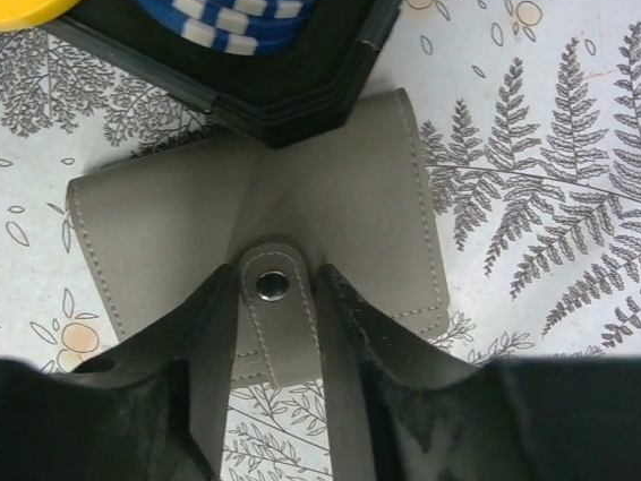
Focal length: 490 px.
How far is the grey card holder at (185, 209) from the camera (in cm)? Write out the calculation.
Actual span ≈ 10.4 cm
Opposite edges: (103, 300), (432, 214)
Apparent span = √((432 − 103)² + (300 − 214)²) = 340 px
Depth = focal length × actual span ÷ apparent span = 490 × 10.4 ÷ 340 = 15.0 cm
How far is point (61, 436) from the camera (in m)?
0.035
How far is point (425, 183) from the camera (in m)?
0.147
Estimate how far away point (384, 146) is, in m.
0.143
